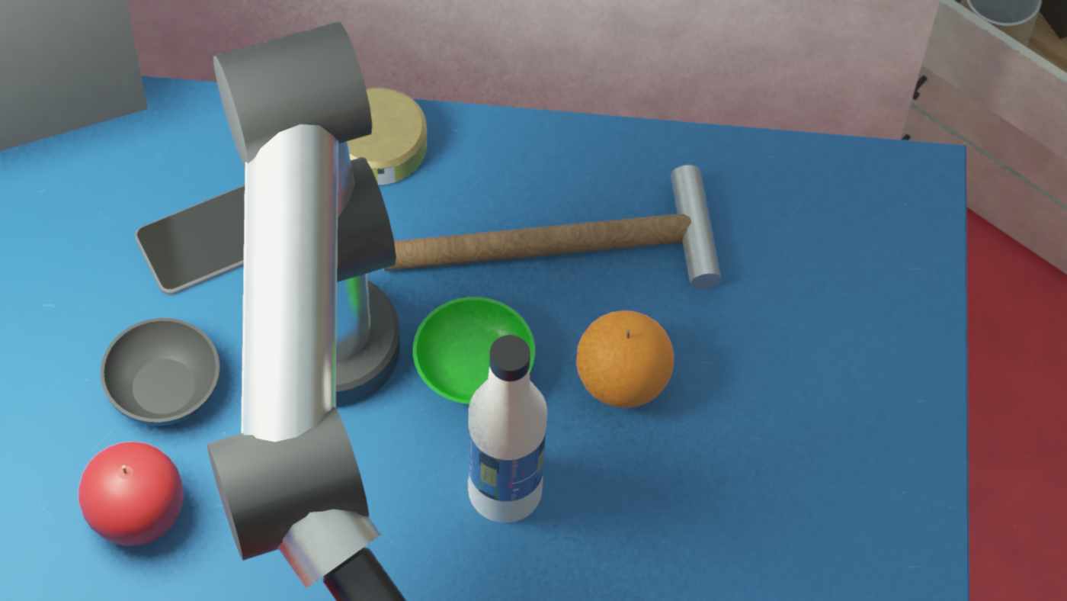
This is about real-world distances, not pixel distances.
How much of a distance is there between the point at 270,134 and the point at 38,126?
14.07 inches

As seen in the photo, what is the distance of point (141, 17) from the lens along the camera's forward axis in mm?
2606

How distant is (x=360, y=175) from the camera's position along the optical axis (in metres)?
1.826

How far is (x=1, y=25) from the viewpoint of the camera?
1886 millimetres

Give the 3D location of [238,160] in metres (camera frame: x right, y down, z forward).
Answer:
(-0.259, -0.123, 2.111)

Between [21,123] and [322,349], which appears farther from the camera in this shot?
[21,123]

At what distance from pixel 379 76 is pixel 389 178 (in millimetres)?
593

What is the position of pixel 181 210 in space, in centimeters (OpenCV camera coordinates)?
(-30.6, -7.8, 208.4)

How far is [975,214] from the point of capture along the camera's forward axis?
10.419ft

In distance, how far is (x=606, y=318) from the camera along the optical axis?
1966 mm

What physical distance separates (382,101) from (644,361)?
1.161ft

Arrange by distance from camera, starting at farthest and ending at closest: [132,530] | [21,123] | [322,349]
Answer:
1. [21,123]
2. [132,530]
3. [322,349]

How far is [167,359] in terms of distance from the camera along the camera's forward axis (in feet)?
6.579

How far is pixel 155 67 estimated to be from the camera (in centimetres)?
268.6

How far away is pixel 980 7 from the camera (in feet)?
9.227

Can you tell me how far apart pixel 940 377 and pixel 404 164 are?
19.40 inches

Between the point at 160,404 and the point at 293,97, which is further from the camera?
the point at 160,404
